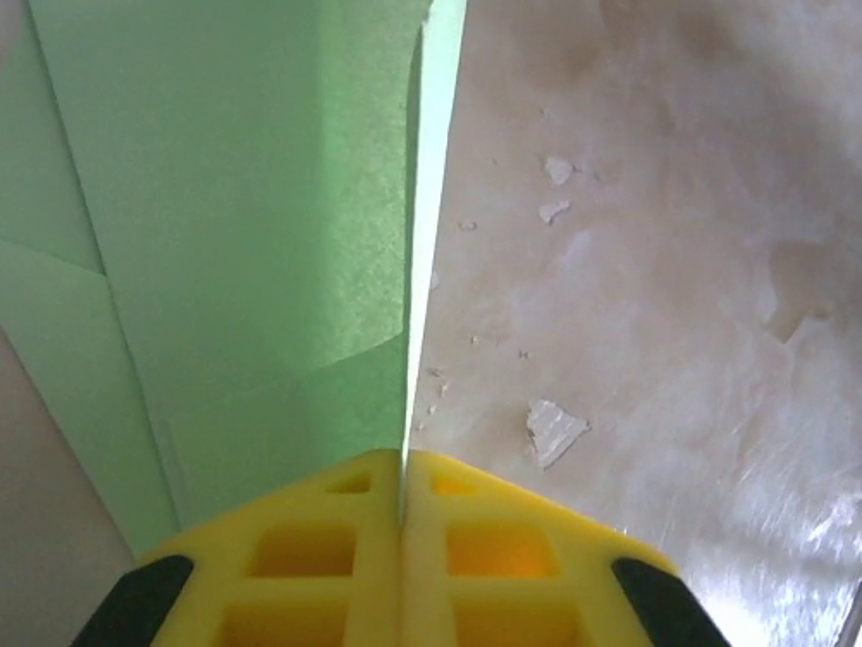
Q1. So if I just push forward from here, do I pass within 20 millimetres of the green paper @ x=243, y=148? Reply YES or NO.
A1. NO

